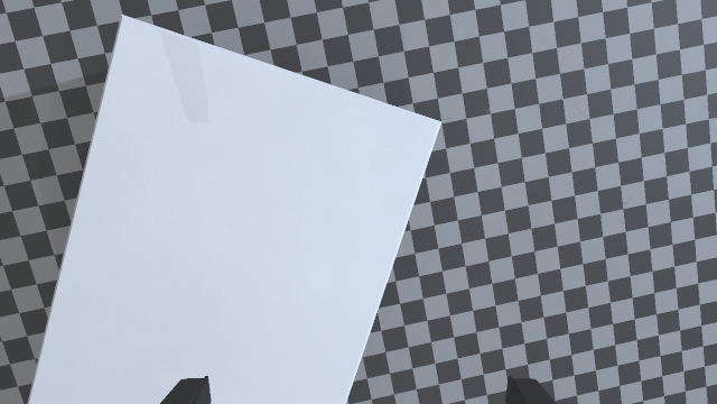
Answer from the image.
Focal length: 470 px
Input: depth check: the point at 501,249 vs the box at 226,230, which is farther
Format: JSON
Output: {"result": "point at 501,249"}
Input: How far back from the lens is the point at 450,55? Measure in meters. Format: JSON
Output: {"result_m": 0.186}
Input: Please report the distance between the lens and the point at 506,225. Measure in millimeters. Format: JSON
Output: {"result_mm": 198}
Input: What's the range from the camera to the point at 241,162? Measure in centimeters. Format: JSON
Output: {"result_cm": 12.9}
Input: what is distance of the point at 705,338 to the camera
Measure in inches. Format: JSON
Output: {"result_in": 8.4}
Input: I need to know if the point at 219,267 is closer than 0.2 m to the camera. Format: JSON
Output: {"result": true}
